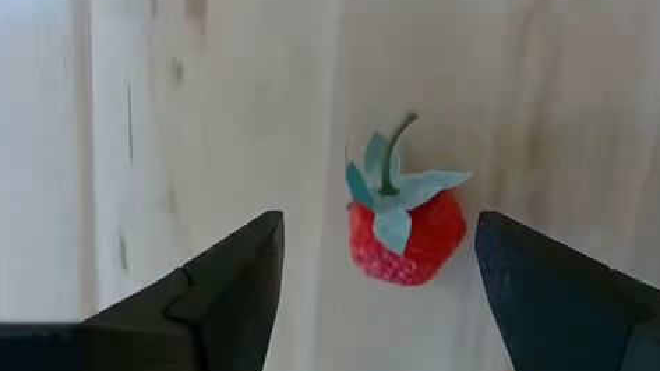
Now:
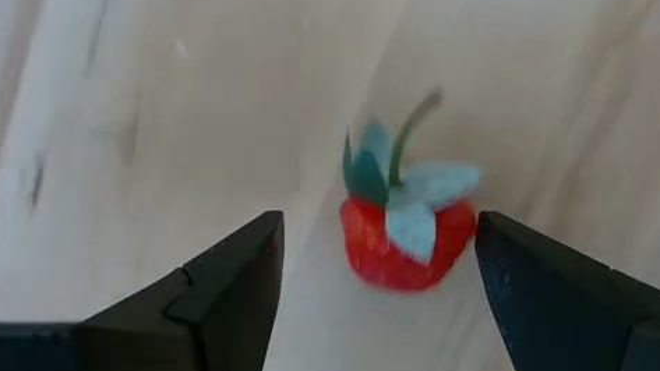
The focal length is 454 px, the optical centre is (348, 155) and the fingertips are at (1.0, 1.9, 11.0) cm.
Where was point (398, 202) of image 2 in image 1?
[391, 205]
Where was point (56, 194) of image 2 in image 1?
[136, 254]
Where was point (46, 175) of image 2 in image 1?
[126, 240]
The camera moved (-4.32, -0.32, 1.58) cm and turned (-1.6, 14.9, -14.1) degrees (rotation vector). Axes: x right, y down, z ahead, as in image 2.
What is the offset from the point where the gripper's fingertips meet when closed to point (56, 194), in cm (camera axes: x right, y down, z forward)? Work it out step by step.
In image 1: (136, 254)
Lens distortion: small
Corrected for the turn = (136, 254) rotated by (1.6, -14.9, 14.1) degrees = (-51, 177)
Parallax in x = -51 - 56 = -107 px
Pixels from centre = -51 - 348 = -399 px
Depth = (focal length × move right - pixels from centre × move ahead) / parallax = (454 × (-4.32) - (-399) × 1.58) / (-107) = (-1961.28 - (-630.42)) / (-107) = -1330.86 / (-107) = 12.4 cm
Right of the camera = (x - centre x) × depth / focal length = (56 - 348) × 12.4 / 454 = -8.0 cm
Down from the camera = (y - centre y) × depth / focal length = (194 - 155) × 12.4 / 454 = 1.1 cm
Offset = (right, down, depth) - fingertips = (-8.0, 1.1, 12.4) - (1.0, 1.9, 11.0) = (-9.0, -0.8, 1.4) cm
Would closing now pinch that exact spot? no
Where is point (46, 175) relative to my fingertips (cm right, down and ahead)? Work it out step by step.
In image 1: (126, 240)
Lens distortion: small
Corrected for the turn = (126, 240) rotated by (1.6, -14.9, 14.1) degrees = (-60, 159)
Parallax in x = -60 - 46 = -106 px
Pixels from centre = -60 - 348 = -408 px
Depth = (focal length × move right - pixels from centre × move ahead) / parallax = (454 × (-4.32) - (-408) × 1.58) / (-106) = (-1961.28 - (-644.64)) / (-106) = -1316.64 / (-106) = 12.4 cm
Right of the camera = (x - centre x) × depth / focal length = (46 - 348) × 12.4 / 454 = -8.2 cm
Down from the camera = (y - centre y) × depth / focal length = (175 - 155) × 12.4 / 454 = 0.5 cm
Offset = (right, down, depth) - fingertips = (-8.2, 0.5, 12.4) - (1.0, 1.9, 11.0) = (-9.2, -1.4, 1.4) cm
Would closing now pinch that exact spot? no
